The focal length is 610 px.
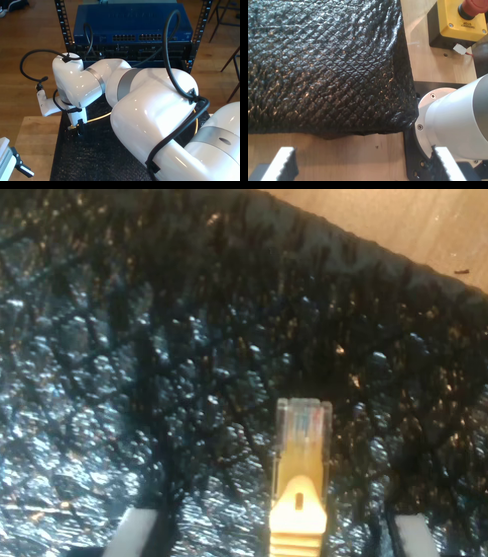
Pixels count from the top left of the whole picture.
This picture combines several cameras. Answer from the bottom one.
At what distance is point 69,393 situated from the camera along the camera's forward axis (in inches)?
5.31

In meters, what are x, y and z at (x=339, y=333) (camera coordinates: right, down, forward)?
(0.021, -0.009, 0.133)

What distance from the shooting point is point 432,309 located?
0.134 m

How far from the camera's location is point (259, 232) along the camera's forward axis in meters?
0.131

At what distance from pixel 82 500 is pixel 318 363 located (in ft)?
0.204

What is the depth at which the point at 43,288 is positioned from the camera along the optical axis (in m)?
0.129

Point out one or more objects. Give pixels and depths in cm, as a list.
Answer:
- black textured mat (100, 400): 13.5 cm

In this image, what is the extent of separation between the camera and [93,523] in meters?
0.145

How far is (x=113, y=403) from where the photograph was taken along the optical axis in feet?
0.444

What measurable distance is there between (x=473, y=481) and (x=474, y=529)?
0.012 meters

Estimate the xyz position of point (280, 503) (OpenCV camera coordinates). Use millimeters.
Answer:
(8, 27, 129)

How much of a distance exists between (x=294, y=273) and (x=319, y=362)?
0.78 inches

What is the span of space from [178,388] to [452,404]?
0.061 metres

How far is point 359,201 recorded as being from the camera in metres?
0.138

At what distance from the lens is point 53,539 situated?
147mm
